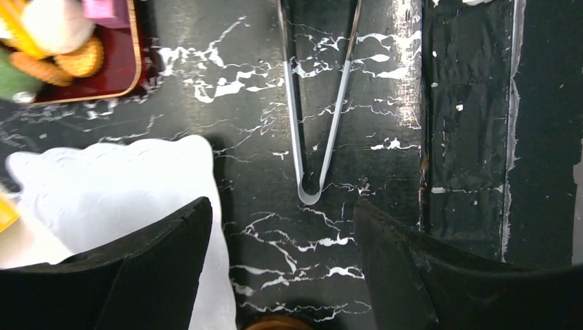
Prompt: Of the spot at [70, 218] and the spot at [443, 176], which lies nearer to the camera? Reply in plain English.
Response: Weighing the spot at [70, 218] against the spot at [443, 176] for camera distance, the nearer is the spot at [443, 176].

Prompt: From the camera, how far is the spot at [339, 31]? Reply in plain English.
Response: The camera is separated from the spot at [339, 31] by 10.5 in.

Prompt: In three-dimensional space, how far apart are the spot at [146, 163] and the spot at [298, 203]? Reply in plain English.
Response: The 3D distance between the spot at [146, 163] and the spot at [298, 203] comes to 6.5 in.

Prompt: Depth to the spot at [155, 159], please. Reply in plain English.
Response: The spot at [155, 159] is at a depth of 12.1 in.

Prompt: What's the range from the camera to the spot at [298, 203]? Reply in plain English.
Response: The photo places the spot at [298, 203] at a depth of 12.0 in.

